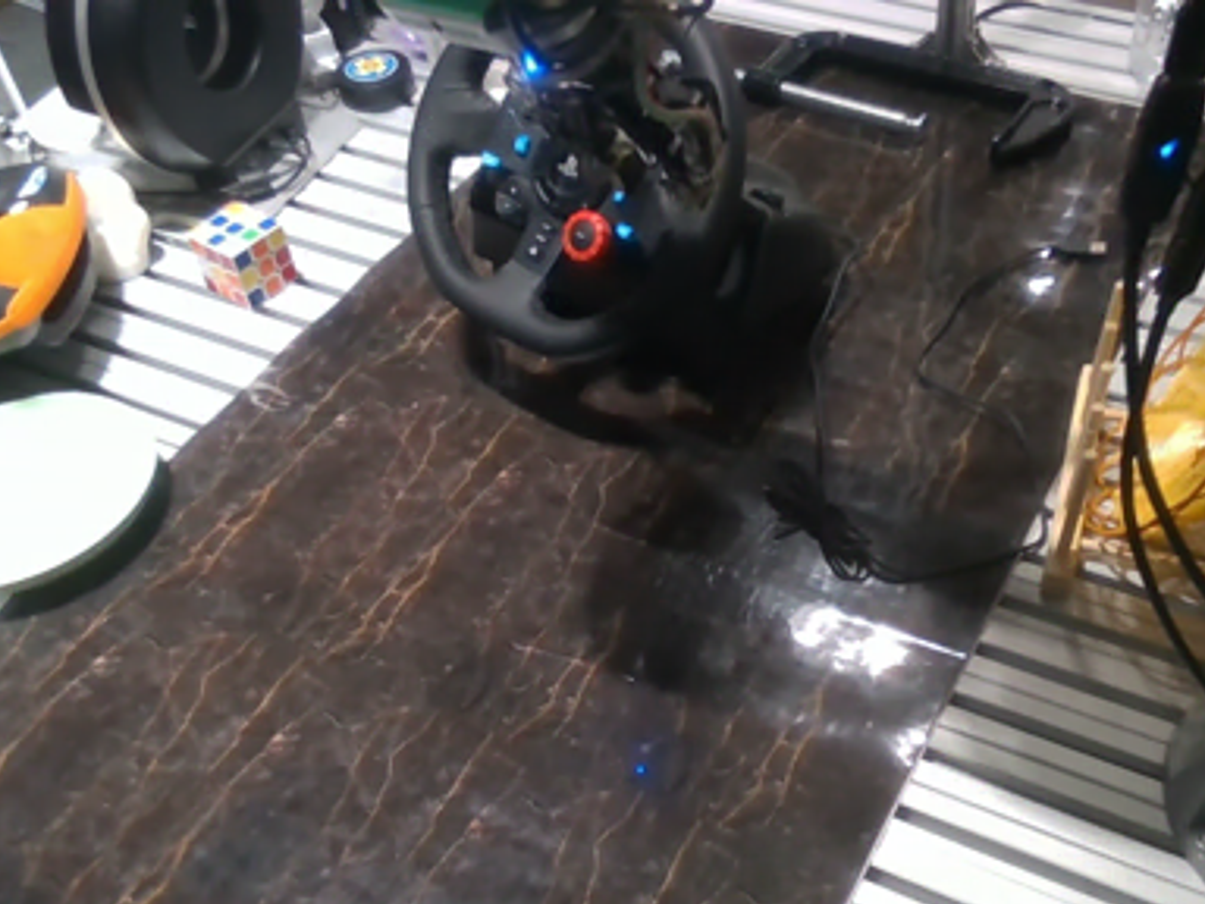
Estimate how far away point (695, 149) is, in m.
0.818
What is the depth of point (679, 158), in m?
0.845
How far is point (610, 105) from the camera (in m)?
0.815
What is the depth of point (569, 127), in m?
0.883
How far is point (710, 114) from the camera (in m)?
0.805
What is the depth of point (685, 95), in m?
0.798
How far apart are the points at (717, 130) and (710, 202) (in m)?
0.071
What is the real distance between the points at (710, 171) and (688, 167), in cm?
2.1
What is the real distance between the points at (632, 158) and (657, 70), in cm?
11.4
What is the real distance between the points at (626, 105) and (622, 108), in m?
0.003
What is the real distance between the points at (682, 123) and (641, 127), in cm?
3.6
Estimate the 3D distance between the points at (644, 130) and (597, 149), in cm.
6.7
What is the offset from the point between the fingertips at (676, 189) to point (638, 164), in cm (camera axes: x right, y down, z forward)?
-2.4, -1.7, 0.5
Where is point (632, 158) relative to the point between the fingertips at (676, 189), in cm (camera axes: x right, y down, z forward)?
-2.8, -1.9, -0.2
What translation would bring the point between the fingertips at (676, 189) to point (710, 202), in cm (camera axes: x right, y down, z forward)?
2.2, 1.4, -2.5
